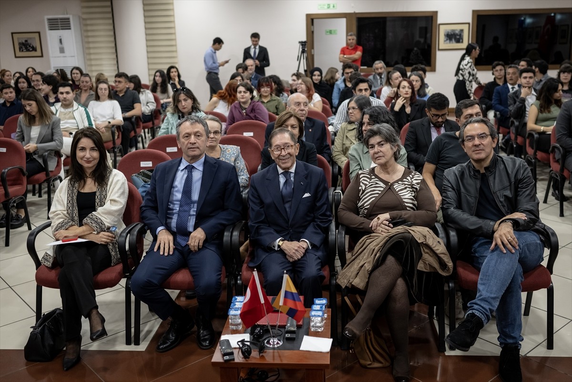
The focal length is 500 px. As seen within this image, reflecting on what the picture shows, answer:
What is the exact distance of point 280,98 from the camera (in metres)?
6.73

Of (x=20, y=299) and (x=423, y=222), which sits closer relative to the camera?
(x=423, y=222)

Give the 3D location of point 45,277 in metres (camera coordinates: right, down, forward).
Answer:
(-1.41, 0.51, 2.96)

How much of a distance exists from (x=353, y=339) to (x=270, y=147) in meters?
1.26

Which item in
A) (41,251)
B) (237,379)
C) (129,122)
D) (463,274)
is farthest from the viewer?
(129,122)

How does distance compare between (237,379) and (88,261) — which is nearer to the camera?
(237,379)

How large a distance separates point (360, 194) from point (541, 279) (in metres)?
1.10

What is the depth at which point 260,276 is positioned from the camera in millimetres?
2936

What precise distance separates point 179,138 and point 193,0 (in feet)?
30.4

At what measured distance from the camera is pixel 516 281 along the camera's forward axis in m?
2.69

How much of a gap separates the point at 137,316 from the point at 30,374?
0.64 meters

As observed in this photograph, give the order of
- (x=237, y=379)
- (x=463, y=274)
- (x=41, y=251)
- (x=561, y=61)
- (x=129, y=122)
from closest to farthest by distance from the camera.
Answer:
(x=237, y=379) → (x=463, y=274) → (x=41, y=251) → (x=129, y=122) → (x=561, y=61)

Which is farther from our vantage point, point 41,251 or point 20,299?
point 41,251

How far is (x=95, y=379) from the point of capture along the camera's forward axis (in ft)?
9.04

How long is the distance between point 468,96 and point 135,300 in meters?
7.54

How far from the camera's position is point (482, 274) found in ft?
8.80

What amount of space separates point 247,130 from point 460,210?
2.80m

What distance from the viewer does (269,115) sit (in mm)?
6066

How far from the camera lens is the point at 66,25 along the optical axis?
11570mm

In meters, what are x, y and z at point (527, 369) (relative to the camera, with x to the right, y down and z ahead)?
(1.29, 0.95, 2.69)

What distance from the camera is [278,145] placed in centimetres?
310

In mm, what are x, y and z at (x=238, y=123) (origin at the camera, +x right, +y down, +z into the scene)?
(-499, -698, 5246)

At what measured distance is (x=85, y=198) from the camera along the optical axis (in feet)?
10.5
